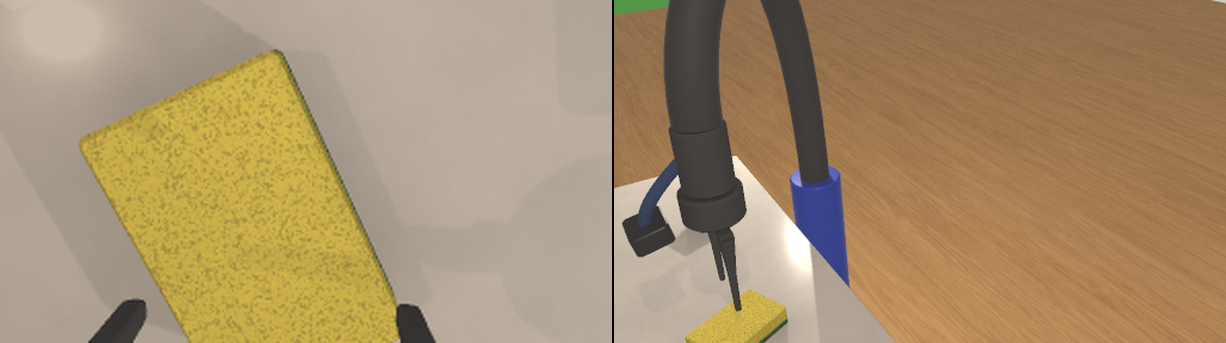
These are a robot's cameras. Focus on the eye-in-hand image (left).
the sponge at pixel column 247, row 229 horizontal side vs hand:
Left
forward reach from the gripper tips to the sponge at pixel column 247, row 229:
3.4 cm
